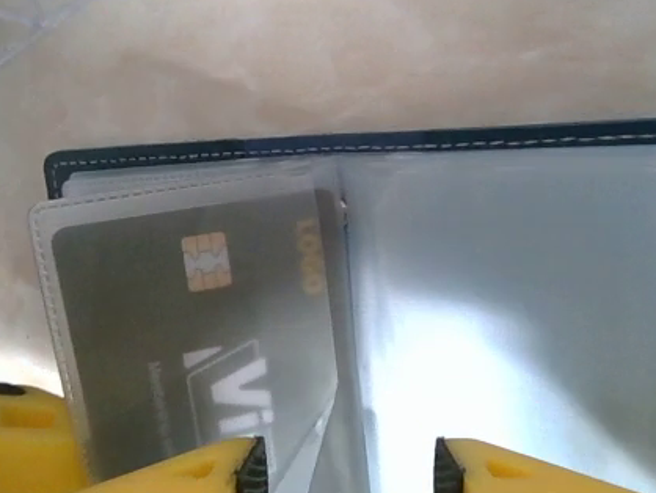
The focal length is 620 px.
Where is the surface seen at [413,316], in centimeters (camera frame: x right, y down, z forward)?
(1.6, 1.3, 11.8)

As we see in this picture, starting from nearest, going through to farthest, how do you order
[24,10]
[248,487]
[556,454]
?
[248,487], [556,454], [24,10]

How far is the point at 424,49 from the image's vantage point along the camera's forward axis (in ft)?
0.38

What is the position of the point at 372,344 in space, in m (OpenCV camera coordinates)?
(0.009, 0.020, 0.125)

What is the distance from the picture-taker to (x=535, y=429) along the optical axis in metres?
0.11

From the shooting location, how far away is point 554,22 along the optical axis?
10.6cm

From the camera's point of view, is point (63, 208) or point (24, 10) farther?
point (24, 10)

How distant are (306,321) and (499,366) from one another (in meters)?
0.04

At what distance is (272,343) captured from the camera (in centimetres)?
12.5

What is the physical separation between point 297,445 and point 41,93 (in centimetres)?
10.9

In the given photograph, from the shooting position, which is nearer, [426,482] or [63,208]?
[63,208]

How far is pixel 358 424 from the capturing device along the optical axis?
131 millimetres

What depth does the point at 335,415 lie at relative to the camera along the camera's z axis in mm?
131

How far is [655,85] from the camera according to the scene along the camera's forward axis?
102mm

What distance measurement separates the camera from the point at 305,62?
12.8 centimetres

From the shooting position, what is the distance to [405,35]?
118mm

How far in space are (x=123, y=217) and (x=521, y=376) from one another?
0.08m

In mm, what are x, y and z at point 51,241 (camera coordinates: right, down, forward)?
(-46, -1, 104)

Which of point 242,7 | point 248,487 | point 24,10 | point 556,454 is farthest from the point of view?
point 24,10

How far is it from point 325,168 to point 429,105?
2.4cm

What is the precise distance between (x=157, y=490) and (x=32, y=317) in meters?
0.13

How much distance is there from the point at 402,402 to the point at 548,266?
0.135ft
